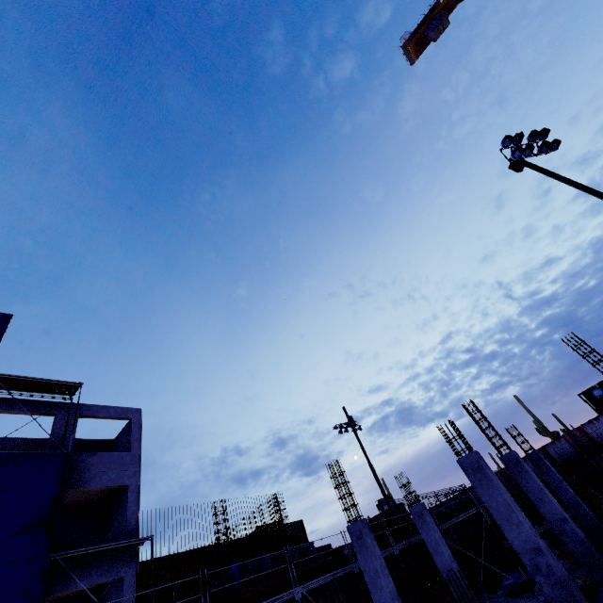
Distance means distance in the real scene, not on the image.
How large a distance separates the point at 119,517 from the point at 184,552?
4333 mm

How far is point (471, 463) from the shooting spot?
9.19 metres

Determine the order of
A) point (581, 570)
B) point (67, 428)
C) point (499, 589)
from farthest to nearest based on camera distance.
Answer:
point (499, 589) > point (67, 428) > point (581, 570)

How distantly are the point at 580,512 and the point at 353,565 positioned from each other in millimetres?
10877

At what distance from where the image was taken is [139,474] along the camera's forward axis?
1756cm

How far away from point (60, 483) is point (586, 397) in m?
48.1

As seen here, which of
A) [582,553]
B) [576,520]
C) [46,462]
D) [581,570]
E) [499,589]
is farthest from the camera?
[576,520]

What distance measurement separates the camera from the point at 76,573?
13.1m

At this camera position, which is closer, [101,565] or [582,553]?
[582,553]

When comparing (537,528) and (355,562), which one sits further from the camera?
(537,528)

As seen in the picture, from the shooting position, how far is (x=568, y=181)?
1370 centimetres

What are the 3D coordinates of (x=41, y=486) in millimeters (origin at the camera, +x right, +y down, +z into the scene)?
(-11185, 7978, 12992)

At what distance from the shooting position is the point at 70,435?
16.5 meters

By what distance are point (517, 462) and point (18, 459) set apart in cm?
2114

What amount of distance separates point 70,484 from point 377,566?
14.9 meters

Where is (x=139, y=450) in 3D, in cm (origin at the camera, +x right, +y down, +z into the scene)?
(-982, 908, 1833)

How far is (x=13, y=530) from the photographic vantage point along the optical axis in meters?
11.6

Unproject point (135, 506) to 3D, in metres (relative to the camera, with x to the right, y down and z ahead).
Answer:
(-8.94, 11.01, 16.20)

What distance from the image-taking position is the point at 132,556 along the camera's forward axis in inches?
579

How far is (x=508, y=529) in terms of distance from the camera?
8156mm

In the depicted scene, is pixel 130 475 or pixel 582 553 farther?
pixel 130 475

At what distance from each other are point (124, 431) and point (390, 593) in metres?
18.5

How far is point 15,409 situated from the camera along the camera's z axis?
620 inches
